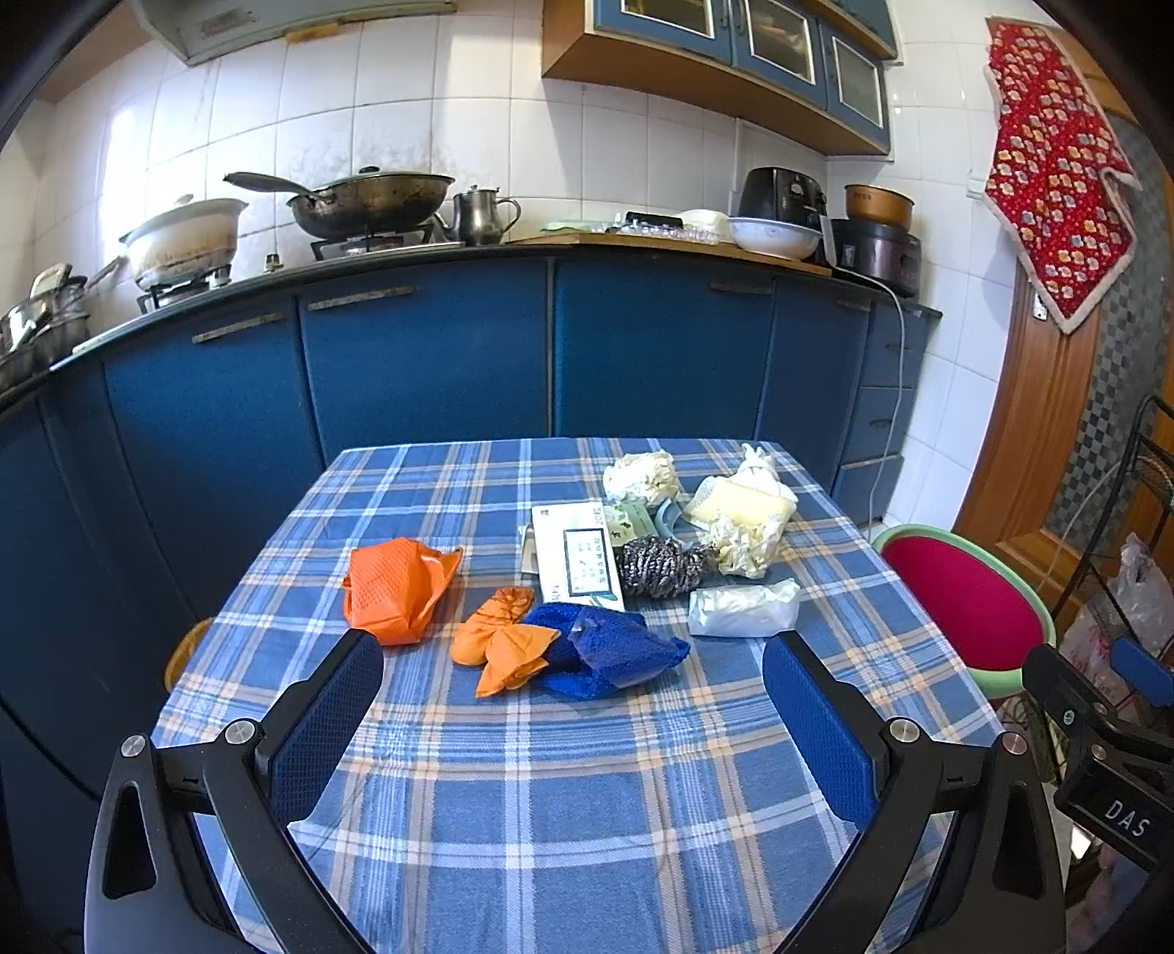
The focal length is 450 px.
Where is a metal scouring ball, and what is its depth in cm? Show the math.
Location: (661, 566)
Edges: (665, 539), (665, 599)
Apparent size = 599 - 539 = 60 px
Actual size ≈ 4.1 cm
Depth = focal length * actual size / apparent size = 450 * 4.1 / 60 = 30.7 cm
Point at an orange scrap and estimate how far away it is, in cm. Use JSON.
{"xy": [503, 643], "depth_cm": 23.8}
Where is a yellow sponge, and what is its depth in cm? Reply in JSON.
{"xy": [742, 503], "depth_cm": 37.3}
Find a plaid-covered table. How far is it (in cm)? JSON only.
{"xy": [514, 808], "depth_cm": 18.0}
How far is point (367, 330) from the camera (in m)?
0.57
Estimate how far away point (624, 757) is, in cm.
20.6
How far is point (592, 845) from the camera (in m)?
0.16
